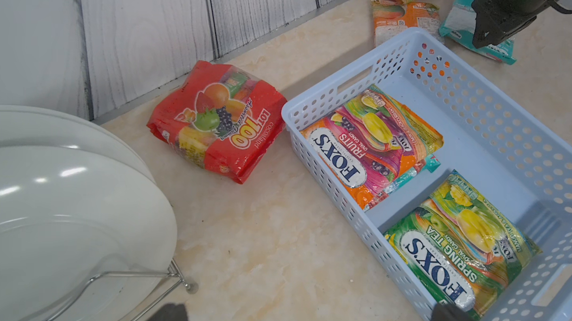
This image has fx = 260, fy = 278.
1. What's the fingertip-to-target distance if the target is the pale blue basket at [507, 139]?
1) 8 inches
2) 15 inches
2) 15 inches
2. Would you say the red bag at [218, 121] is less than 6 inches from the gripper's fingertips?
1) No
2) Yes
1) No
